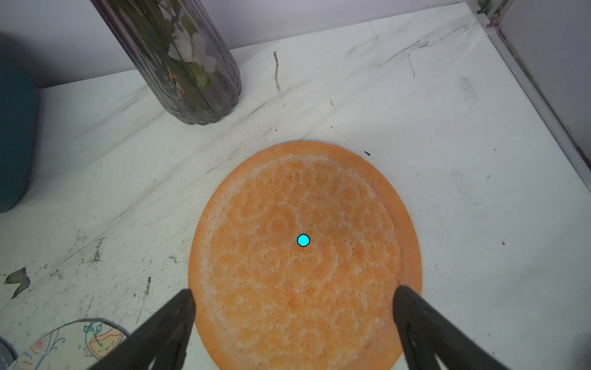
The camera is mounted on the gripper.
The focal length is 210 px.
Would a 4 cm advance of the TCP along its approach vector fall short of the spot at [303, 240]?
Yes.

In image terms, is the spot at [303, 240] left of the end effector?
No.

